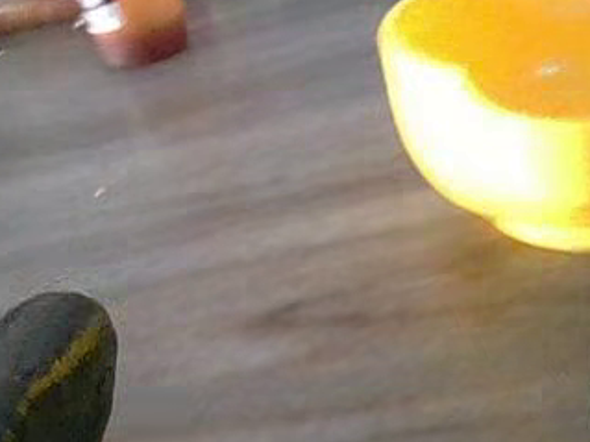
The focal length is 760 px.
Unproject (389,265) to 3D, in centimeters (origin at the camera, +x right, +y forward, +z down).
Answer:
(2.6, 20.5, 1.2)

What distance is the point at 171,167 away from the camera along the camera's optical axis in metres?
0.288

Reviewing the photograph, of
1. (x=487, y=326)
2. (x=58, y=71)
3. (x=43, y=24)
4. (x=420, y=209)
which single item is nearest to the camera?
(x=487, y=326)

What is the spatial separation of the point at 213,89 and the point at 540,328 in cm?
22.0

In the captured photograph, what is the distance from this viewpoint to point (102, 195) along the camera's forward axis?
0.927ft

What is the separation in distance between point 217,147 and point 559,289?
0.155 meters

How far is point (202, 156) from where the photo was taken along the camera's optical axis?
0.956ft

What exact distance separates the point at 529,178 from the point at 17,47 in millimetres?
424

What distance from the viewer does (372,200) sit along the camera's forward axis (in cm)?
23.5

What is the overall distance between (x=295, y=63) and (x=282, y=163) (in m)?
0.102

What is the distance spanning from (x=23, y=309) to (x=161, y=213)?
6.60 inches

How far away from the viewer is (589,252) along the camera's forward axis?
0.188 m

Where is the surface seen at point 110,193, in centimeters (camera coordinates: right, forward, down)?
(-6.8, 28.1, -1.0)

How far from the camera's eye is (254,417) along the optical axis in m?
0.167

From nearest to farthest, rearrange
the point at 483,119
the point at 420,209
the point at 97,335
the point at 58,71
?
1. the point at 97,335
2. the point at 483,119
3. the point at 420,209
4. the point at 58,71

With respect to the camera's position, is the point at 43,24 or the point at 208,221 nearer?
the point at 208,221

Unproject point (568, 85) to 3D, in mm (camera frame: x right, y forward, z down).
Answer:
(78, 217, -38)

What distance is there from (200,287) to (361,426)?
75 mm

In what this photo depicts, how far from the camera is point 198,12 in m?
0.472

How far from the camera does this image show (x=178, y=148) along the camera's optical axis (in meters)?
0.302

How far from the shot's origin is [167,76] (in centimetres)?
38.2

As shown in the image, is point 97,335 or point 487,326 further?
point 487,326

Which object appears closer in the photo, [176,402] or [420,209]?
[176,402]
